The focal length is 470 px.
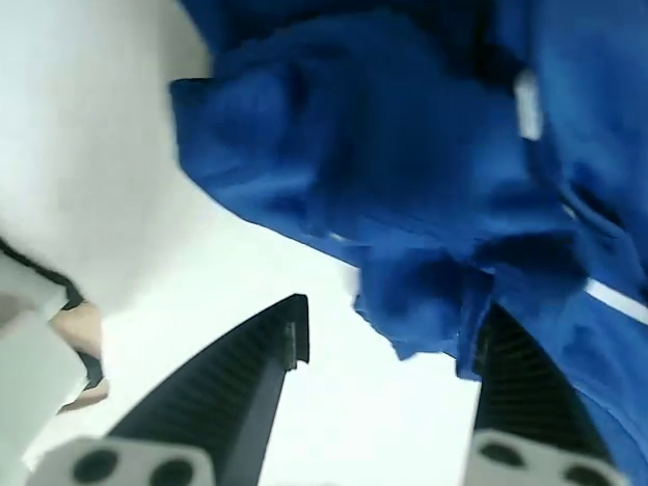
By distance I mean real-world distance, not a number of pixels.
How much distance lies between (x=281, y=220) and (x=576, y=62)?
10.2 centimetres

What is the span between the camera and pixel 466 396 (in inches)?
8.76

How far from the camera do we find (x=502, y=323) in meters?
0.12

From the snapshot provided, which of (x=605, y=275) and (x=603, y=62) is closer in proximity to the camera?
(x=603, y=62)

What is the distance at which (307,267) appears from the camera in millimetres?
202

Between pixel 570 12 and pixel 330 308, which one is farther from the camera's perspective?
pixel 330 308

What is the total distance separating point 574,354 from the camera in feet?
0.50

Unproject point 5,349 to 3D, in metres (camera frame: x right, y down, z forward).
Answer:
(-0.135, 0.045, 0.201)

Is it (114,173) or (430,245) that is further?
(114,173)

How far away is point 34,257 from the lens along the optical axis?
0.723 feet

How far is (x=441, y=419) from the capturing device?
0.23 m

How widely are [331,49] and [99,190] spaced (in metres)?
0.12

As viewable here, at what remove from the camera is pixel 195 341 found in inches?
9.11

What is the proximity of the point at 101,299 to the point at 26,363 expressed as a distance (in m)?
0.04

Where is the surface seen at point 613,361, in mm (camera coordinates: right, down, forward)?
(96, 39, 154)

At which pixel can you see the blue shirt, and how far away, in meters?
(406, 151), 0.126 meters

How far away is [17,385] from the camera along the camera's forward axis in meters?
0.20
